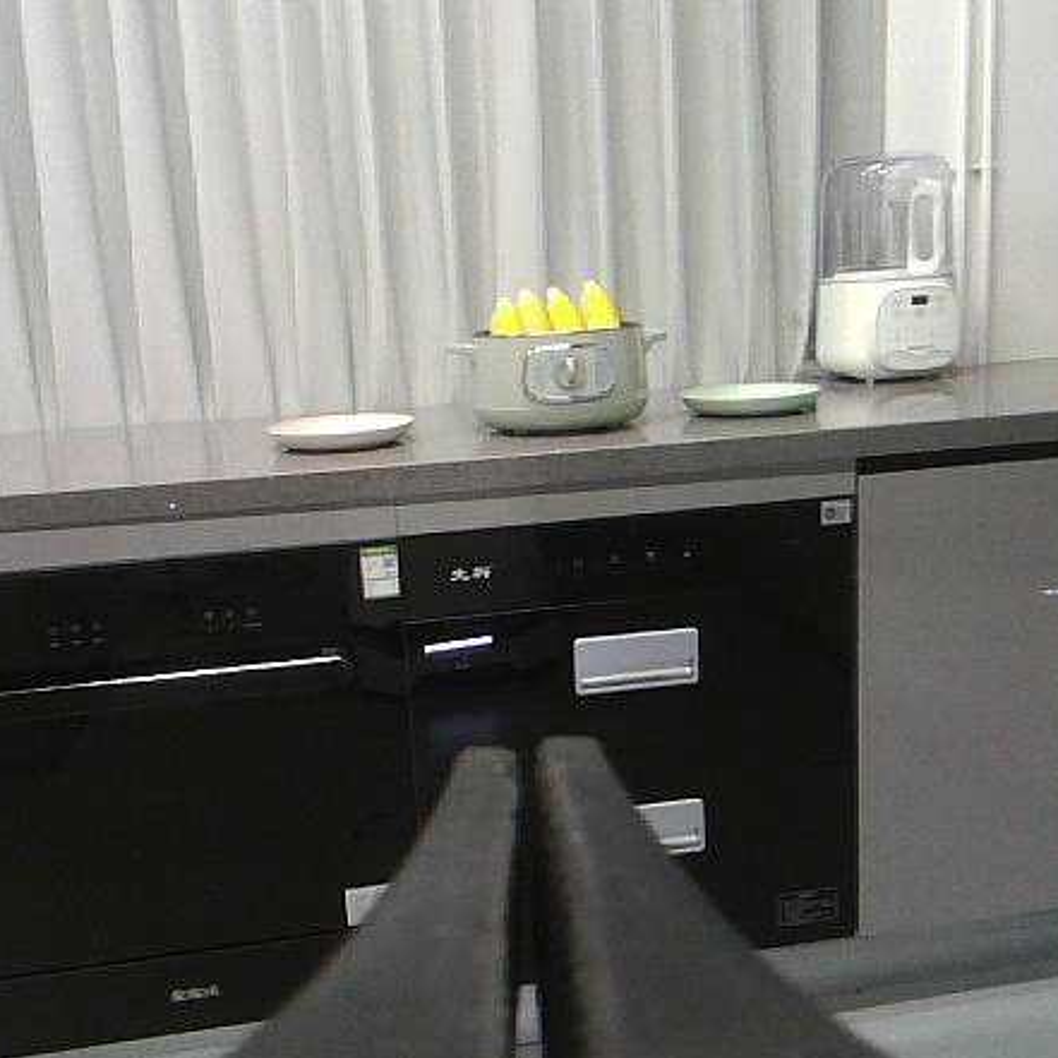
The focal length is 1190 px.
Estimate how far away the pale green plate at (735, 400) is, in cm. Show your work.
Actual size ≈ 17.9 cm
Edge pixels: (685, 403), (816, 397)
Size in pixels = √((816 - 685)² + (403 - 397)²) = 131 px
Depth = focal length · actual size / size in pixels = 1190 · 17.9 / 131 = 162.6 cm
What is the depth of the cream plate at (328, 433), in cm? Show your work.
Actual size ≈ 18.4 cm
Edge pixels: (269, 433), (409, 433)
Size in pixels = 409 - 269 = 140 px
Depth = focal length · actual size / size in pixels = 1190 · 18.4 / 140 = 156.4 cm
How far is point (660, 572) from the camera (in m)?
1.49
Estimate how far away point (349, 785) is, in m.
1.49
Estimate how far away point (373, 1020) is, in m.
0.07
